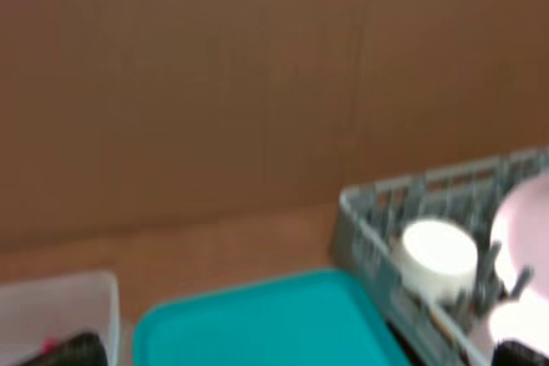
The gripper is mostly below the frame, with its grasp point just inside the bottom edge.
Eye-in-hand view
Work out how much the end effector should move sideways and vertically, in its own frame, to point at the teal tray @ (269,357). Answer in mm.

Go 36mm to the left and 297mm down.

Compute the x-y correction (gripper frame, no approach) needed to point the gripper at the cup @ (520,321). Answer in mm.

Move the gripper 237mm to the right and 224mm down.

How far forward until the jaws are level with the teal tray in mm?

It's 284mm.

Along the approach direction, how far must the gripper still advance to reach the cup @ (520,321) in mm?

Around 264mm to go.

